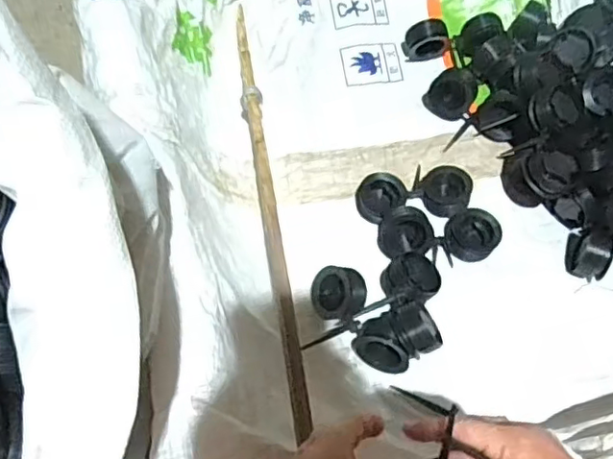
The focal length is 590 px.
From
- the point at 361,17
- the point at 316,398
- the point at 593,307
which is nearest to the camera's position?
the point at 316,398

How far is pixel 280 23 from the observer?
84.5 cm

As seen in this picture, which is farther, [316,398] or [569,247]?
[569,247]

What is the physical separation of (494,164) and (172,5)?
1.503 feet

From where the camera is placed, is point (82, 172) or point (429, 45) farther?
point (429, 45)

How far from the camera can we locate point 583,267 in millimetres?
656

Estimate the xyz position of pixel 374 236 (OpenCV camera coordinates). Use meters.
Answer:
(0.083, 0.009, 0.720)

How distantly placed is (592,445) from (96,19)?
2.094 ft

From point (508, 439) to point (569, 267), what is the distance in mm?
388

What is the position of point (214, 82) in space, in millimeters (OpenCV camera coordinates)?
(-121, -195, 791)

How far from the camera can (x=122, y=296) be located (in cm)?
30.4

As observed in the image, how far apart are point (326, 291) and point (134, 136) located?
280 mm

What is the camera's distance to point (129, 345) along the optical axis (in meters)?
0.301

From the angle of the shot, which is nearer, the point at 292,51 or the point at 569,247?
the point at 569,247

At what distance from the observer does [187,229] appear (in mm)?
556

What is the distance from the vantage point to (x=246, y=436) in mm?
477

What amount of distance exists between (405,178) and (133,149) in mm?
378

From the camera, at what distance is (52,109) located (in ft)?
0.961

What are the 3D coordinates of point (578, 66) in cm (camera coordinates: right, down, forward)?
(34.1, -20.4, 73.2)

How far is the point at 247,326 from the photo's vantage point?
57.1 cm

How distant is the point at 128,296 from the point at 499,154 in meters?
0.589

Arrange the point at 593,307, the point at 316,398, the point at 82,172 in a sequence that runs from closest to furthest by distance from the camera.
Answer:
1. the point at 82,172
2. the point at 316,398
3. the point at 593,307

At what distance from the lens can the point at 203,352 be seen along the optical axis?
0.498m
